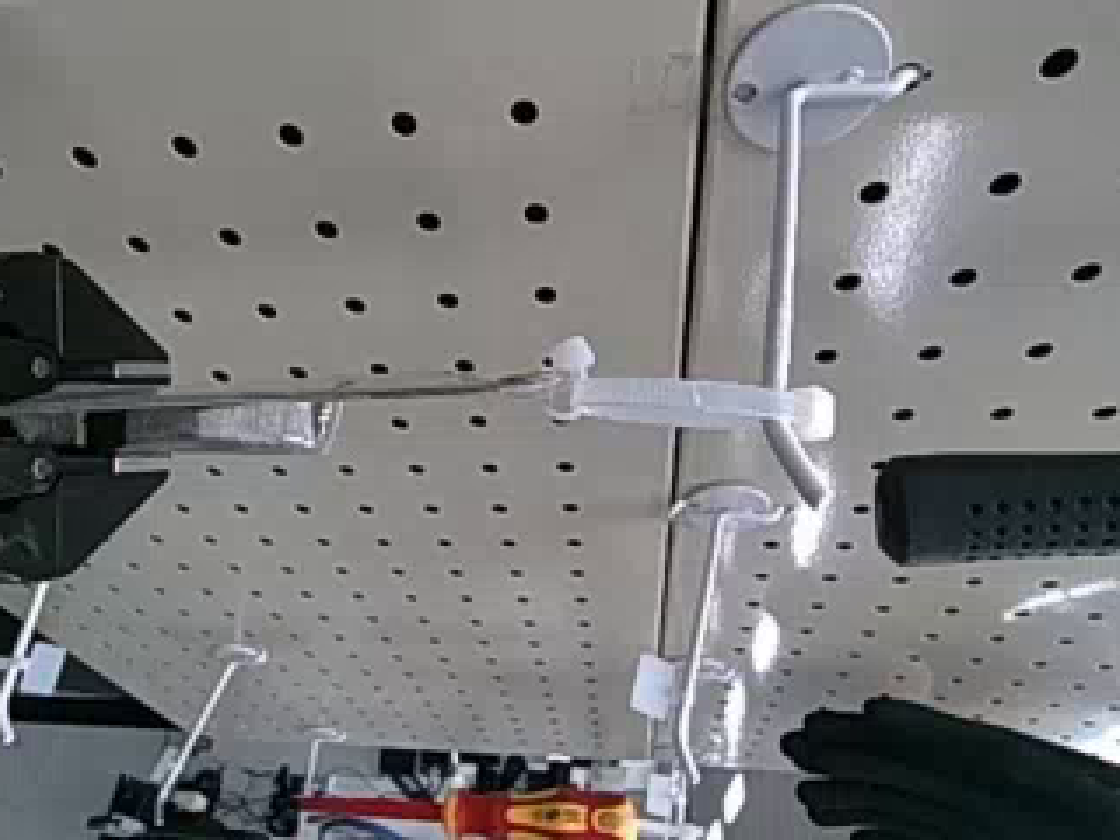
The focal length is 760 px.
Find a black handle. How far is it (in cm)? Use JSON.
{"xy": [971, 509], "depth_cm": 15.1}
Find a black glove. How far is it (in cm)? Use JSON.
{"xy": [932, 778], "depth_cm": 35.2}
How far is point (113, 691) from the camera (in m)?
0.693
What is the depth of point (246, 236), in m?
0.217
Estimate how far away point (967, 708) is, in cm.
43.6
